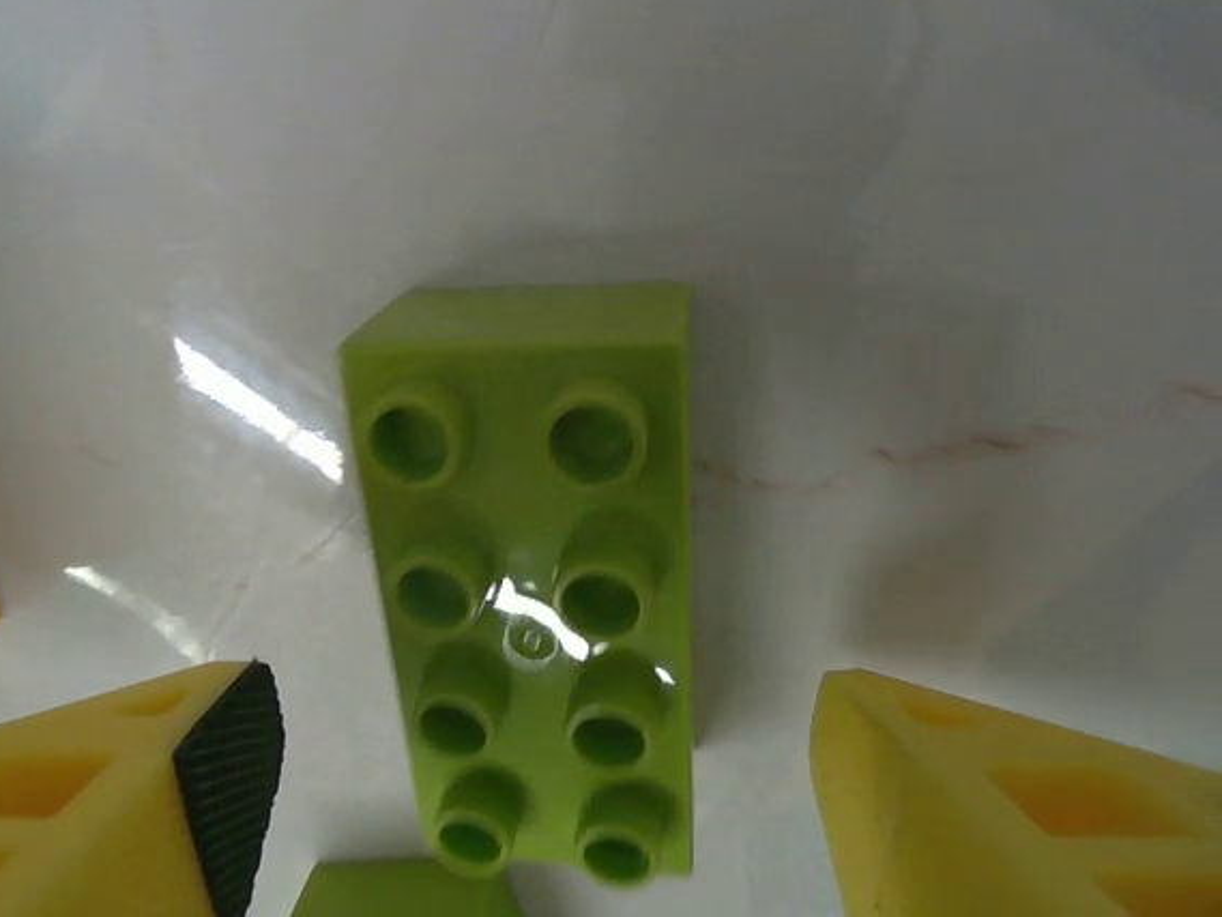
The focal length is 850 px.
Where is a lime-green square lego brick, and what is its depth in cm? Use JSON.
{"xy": [359, 885], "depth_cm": 12.8}
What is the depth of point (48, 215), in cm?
9.8
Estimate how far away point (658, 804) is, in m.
0.089
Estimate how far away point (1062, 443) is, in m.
0.086
